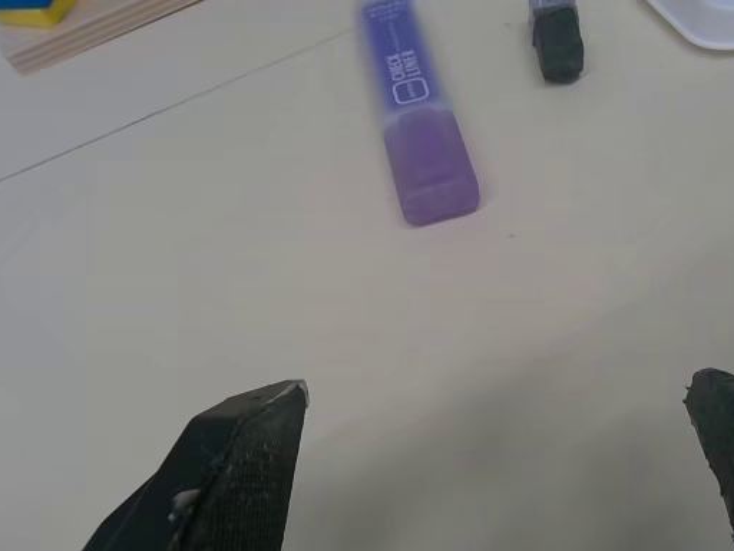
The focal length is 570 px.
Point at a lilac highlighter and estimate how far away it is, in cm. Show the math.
Pixel: (426, 147)
Endpoints: (384, 115), (446, 100)
Apparent span = sqrt((446 - 384)^2 + (115 - 100)^2) = 64 px
Physical span ≈ 2.3 cm
Depth = focal length * physical span / apparent span = 570 * 2.3 / 64 = 20.5 cm
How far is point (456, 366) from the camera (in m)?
0.163
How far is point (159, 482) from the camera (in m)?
0.065
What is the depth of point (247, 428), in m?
0.076
